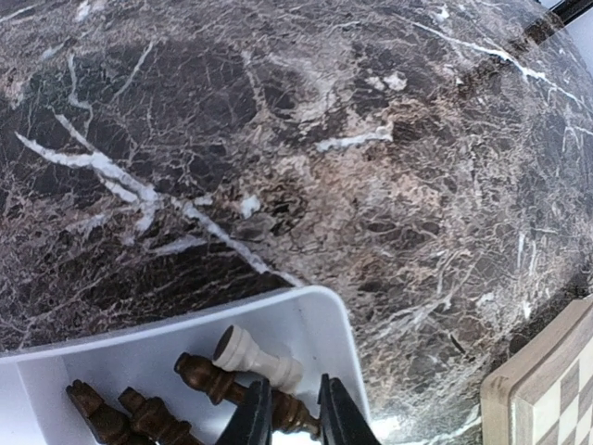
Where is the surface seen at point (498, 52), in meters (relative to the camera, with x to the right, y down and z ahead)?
(0.178, -0.145, 0.202)

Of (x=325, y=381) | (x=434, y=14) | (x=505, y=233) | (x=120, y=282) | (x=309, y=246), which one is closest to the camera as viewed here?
(x=325, y=381)

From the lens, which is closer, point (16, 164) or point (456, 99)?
point (16, 164)

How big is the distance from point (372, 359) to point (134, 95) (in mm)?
156

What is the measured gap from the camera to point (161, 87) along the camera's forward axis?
0.409ft

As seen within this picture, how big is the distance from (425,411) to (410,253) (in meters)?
0.082

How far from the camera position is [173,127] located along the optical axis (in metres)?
0.123

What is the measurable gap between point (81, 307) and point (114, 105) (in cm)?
8.5

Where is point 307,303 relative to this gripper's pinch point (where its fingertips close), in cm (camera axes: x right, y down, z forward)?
(0.4, -2.6, 1.6)

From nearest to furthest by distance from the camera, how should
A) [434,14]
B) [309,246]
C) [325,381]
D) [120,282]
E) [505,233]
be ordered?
[325,381]
[120,282]
[309,246]
[505,233]
[434,14]

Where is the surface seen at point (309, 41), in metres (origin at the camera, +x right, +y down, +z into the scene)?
(0.011, -0.096, 0.149)

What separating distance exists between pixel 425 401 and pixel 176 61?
203 millimetres

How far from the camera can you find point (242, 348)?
0.313ft

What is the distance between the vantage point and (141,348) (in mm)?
98

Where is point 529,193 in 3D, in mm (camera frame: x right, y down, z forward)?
(168, -21, 178)

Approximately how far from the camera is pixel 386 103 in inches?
6.06

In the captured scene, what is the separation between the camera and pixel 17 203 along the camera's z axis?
0.328ft

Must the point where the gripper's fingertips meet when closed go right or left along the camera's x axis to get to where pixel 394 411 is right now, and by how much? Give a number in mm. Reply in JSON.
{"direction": "right", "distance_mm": 47}

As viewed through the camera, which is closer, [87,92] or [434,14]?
[87,92]

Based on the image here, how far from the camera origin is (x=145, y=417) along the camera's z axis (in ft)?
0.283

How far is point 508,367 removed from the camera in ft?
0.464

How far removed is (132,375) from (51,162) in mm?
92

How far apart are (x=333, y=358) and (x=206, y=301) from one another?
0.051 meters

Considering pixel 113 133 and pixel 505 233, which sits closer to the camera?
pixel 113 133

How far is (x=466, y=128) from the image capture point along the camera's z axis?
0.553ft

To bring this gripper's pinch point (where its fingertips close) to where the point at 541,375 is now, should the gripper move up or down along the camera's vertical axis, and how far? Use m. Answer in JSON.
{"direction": "down", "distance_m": 0.032}

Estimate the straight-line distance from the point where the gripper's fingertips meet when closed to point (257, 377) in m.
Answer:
0.015
